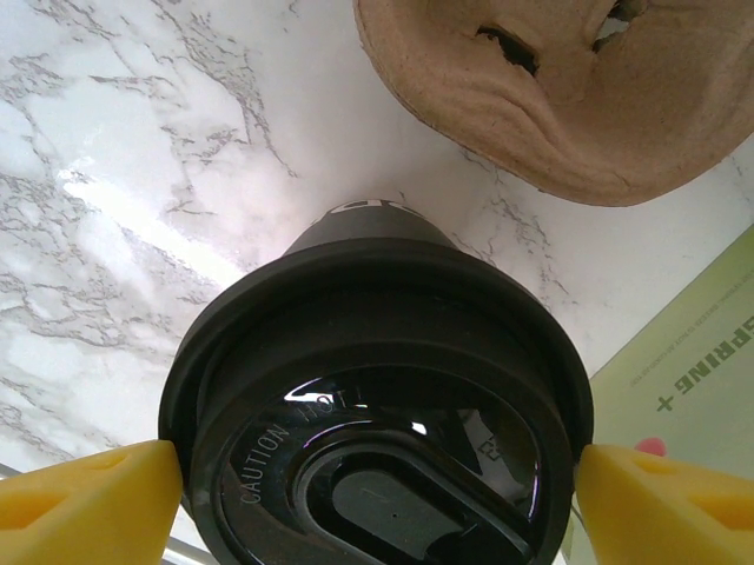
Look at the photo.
Query: If this photo were mirrored by mistake, on which side of the black-lidded paper takeout coffee cup would the brown pulp cup carrier appear, right or left?
Result: left
Query: If the brown pulp cup carrier had been mistakenly moved to exactly where the black-lidded paper takeout coffee cup is, which way would it need to go back in the image, right or left?
Result: right
Query: If someone viewed this photo upside down, would the brown pulp cup carrier look higher than the black-lidded paper takeout coffee cup to them?
Result: no
